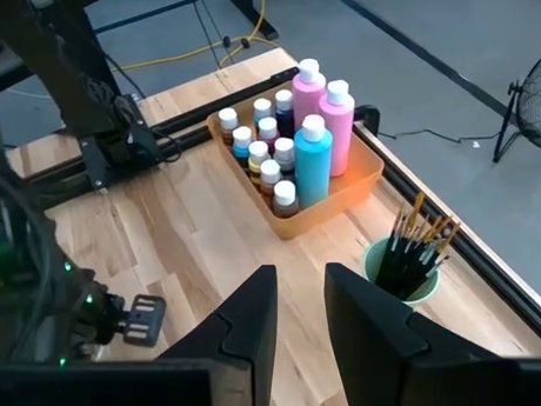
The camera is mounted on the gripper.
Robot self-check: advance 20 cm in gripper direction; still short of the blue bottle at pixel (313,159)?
yes

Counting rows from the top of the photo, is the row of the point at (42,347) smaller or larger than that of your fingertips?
larger

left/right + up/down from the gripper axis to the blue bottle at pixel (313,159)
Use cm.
right: 4.7 cm, then down: 5.4 cm

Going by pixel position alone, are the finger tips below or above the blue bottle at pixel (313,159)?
below

